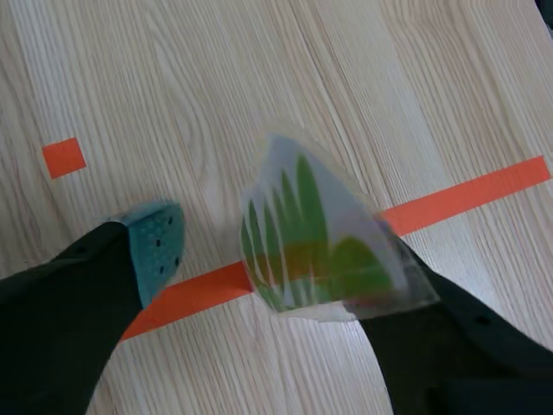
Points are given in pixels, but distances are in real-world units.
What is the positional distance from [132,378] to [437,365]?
0.178 meters

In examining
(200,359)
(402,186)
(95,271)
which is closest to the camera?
(95,271)

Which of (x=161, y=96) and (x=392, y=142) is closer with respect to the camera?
(x=161, y=96)

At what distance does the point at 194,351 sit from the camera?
0.202 meters

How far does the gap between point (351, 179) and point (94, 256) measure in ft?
0.594

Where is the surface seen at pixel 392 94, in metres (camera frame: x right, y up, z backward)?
(0.086, 0.086, -0.261)

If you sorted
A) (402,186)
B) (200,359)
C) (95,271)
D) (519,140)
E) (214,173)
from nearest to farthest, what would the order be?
(95,271), (200,359), (214,173), (402,186), (519,140)

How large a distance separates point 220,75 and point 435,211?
18.4cm

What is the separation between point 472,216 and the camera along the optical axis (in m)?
0.258

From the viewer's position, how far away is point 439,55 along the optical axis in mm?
277

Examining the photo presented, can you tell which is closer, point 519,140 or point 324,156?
point 324,156

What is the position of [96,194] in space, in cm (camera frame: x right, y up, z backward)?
(-11.4, 0.7, -20.6)

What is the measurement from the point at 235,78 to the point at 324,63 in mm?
69

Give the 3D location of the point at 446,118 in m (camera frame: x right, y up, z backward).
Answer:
(0.131, 0.069, -0.268)

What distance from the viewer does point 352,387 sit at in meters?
0.217

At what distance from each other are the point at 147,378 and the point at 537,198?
316 millimetres

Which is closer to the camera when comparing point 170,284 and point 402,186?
point 170,284

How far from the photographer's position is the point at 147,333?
0.198 metres

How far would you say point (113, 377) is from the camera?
0.191 meters

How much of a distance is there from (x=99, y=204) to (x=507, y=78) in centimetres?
33.6

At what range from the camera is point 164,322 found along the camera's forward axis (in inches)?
7.92

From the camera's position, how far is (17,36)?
21.2cm

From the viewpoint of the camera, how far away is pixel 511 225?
0.864ft
